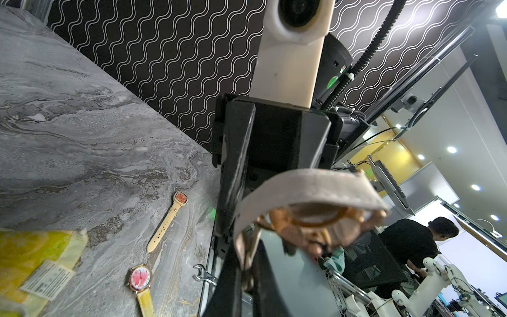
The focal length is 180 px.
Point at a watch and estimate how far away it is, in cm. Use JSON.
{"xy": [180, 198], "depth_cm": 42.2}
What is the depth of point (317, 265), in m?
0.693
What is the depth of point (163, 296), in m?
0.277
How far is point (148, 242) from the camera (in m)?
0.314
